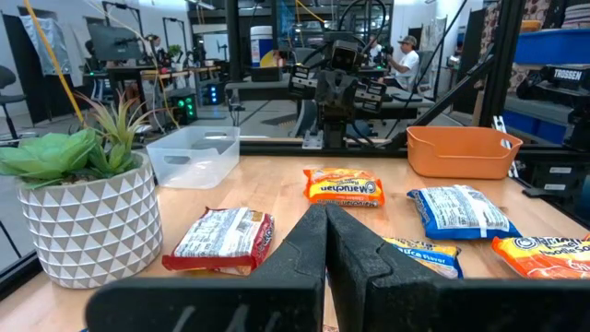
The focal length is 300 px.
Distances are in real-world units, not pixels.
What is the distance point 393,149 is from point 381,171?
120 millimetres

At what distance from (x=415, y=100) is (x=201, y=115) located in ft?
15.72

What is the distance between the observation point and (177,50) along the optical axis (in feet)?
16.41

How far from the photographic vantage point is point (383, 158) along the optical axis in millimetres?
742

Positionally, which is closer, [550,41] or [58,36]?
[550,41]

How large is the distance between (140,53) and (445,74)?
5091 millimetres

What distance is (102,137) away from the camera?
0.35 m

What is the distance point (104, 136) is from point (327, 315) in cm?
31.7

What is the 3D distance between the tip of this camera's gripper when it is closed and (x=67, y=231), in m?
0.31

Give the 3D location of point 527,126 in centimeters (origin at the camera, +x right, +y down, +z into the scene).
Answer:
(199.0, -36.4, 254.8)

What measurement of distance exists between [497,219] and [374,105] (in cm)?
29.6

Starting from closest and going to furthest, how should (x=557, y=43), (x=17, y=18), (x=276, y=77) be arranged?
(x=276, y=77) < (x=557, y=43) < (x=17, y=18)

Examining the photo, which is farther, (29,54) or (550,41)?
(29,54)

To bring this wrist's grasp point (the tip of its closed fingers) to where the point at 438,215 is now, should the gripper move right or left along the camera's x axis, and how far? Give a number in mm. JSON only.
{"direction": "right", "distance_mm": 184}

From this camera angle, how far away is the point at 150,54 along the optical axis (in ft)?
14.86

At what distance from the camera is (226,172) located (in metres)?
0.64

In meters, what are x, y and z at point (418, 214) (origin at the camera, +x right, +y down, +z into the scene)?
(0.195, 0.073, 0.477)

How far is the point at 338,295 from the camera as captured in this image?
8.2cm

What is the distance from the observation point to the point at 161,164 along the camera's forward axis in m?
0.57

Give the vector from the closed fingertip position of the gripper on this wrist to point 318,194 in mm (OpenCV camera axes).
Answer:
(25, 22, 385)

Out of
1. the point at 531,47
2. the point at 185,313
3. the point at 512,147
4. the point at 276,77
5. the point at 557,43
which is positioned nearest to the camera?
the point at 185,313

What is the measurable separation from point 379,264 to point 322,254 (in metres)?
0.01

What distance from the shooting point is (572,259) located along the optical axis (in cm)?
31.5

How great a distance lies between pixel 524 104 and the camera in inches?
97.48

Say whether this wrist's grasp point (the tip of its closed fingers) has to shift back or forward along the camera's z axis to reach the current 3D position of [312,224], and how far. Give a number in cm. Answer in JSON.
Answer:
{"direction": "back", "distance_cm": 2.3}

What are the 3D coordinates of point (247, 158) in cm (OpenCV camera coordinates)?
(-12.6, -2.8, 75.8)
